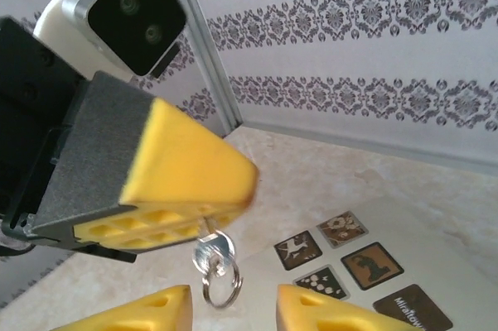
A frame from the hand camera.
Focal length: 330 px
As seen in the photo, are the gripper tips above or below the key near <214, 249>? below
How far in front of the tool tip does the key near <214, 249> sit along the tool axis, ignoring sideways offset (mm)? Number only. 14
